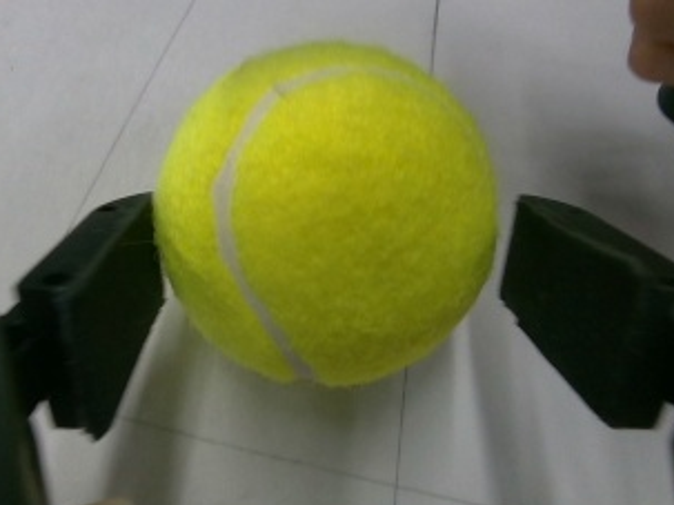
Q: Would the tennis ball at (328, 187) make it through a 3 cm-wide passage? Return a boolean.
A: false
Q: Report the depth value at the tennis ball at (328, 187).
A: roughly 0.070 m
